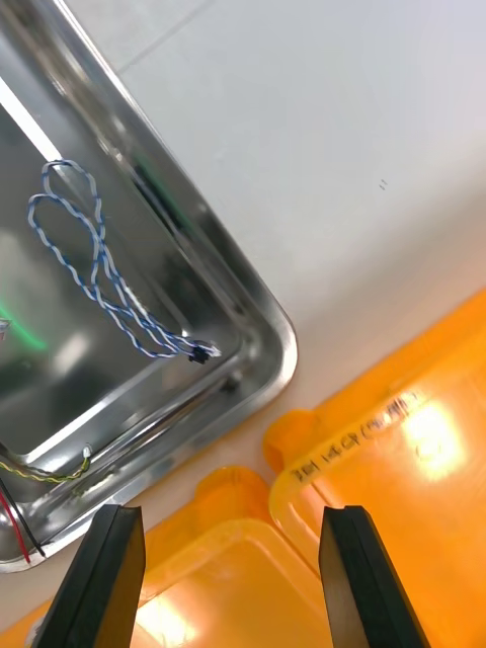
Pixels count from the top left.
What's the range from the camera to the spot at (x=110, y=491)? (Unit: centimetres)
About 25.2 centimetres.
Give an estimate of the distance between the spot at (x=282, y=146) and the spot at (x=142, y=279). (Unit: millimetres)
About 117 millimetres.
